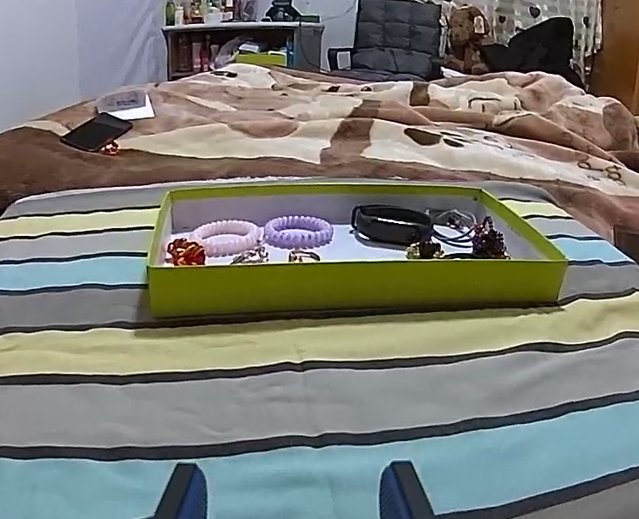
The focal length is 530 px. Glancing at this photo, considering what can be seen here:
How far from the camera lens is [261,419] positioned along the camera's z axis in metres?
0.23

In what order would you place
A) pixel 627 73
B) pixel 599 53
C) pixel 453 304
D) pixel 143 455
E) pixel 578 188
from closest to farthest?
pixel 143 455
pixel 453 304
pixel 578 188
pixel 627 73
pixel 599 53

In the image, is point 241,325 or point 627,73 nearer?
point 241,325

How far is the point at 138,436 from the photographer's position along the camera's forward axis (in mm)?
215

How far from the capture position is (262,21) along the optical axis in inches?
102.29

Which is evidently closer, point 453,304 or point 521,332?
point 521,332

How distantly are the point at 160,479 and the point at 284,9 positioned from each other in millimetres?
2735

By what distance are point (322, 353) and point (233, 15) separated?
2.78m

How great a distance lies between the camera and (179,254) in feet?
1.18

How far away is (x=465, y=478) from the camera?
0.20 meters

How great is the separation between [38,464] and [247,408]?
10.0 centimetres

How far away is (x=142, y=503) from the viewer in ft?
0.59

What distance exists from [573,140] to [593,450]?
3.571ft

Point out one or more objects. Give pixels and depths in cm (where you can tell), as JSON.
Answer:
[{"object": "white box", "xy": [127, 104], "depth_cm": 105.2}, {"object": "purple coil bracelet", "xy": [298, 232]}, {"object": "brown blanket", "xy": [470, 129]}, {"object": "black band", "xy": [388, 221]}, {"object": "pink coil bracelet", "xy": [232, 237]}, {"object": "shallow lime-green tray", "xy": [358, 281], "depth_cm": 31.4}]

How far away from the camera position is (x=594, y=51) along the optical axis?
2.28 meters

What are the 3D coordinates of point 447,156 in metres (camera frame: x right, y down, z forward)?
(0.229, -0.189, 0.922)

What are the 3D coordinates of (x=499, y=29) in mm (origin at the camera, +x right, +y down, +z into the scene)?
(941, -1231, 2480)

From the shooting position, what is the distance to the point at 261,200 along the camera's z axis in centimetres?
43.7
